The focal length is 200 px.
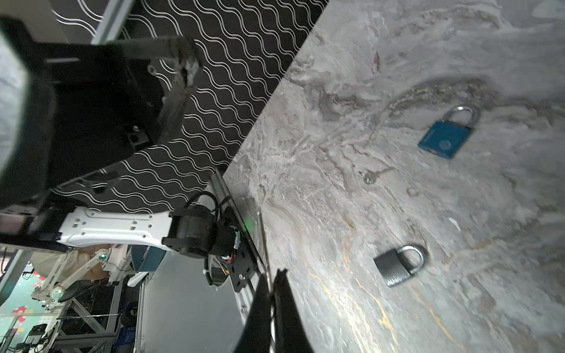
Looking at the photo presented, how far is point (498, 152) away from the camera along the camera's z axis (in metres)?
0.206

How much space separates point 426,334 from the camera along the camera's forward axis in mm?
196

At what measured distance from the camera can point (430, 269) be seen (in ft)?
0.694

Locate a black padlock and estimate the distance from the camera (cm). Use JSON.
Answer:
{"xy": [397, 265], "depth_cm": 22.3}

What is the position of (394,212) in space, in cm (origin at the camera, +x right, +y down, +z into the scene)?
(15.8, 5.0, 25.6)

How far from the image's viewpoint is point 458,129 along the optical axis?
0.227 meters

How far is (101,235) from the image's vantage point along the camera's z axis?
13.98 inches

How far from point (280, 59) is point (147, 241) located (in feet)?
1.956

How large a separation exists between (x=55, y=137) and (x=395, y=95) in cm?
38.6

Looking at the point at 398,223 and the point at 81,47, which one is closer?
the point at 81,47

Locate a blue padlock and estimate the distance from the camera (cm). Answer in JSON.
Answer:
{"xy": [446, 134], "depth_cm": 23.3}

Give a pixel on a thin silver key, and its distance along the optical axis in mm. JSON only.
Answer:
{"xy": [369, 178], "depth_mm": 295}

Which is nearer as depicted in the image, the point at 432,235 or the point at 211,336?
the point at 432,235

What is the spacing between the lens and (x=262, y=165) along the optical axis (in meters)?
0.509

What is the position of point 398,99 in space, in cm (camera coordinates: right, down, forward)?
(19.6, -10.5, 30.6)

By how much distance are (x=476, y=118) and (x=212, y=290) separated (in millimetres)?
541

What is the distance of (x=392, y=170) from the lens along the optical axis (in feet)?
0.904

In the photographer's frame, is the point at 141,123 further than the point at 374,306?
No

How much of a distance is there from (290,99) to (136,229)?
0.438m

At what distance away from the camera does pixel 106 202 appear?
57.9 centimetres
